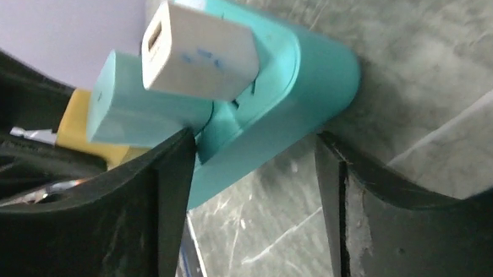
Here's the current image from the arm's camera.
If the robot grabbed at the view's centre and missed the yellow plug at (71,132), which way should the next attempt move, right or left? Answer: left
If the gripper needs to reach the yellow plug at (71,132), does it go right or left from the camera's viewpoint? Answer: left
